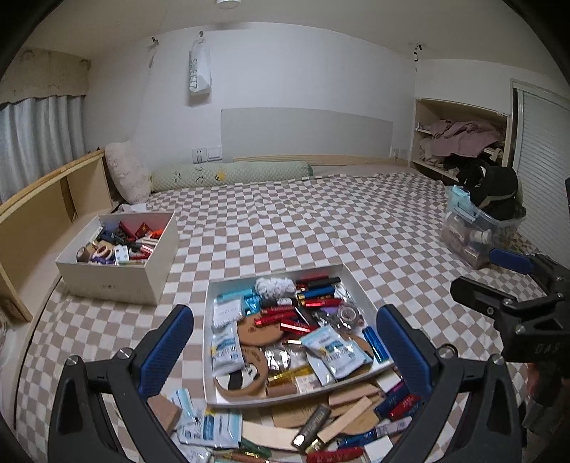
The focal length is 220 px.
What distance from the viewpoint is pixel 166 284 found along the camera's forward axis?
49.7 centimetres

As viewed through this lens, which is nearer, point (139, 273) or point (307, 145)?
point (139, 273)

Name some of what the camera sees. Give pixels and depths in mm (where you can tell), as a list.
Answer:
- deeper white box (118,278): 378 mm
- clear plastic bin (477,228)
- shallow white tray (210,356): 326 mm

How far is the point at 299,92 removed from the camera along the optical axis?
1.046 m

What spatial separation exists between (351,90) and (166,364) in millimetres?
1529

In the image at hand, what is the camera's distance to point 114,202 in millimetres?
835

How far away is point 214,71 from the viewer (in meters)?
0.866

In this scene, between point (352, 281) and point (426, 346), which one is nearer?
point (426, 346)

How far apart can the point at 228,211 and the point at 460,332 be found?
0.855 meters

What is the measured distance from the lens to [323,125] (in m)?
1.193

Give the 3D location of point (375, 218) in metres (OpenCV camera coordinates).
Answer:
(0.359, -0.103, 0.799)

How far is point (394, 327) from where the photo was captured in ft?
0.288

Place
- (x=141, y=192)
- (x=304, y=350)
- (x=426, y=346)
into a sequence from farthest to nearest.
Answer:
(x=141, y=192), (x=304, y=350), (x=426, y=346)

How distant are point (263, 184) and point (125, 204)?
71.7 centimetres

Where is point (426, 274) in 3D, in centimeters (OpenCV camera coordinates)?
(40.7, 8.3, 52.1)

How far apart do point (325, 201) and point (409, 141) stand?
1.119 metres

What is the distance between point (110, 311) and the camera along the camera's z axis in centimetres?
38.2

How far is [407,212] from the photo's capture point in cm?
84.2
